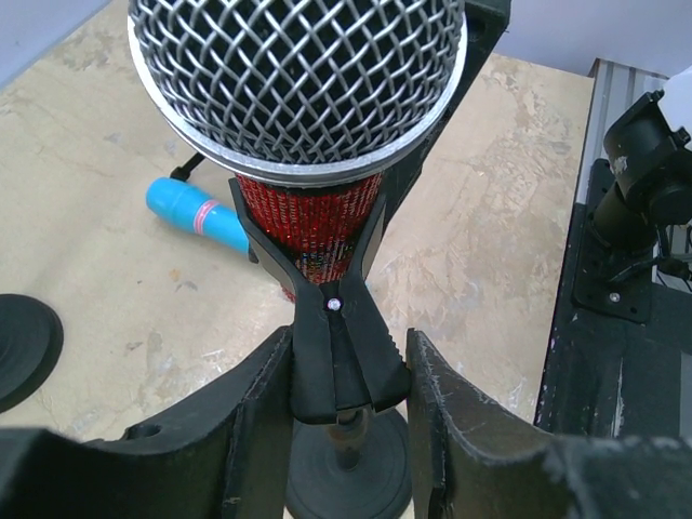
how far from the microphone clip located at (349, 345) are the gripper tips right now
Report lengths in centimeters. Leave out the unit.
2.0
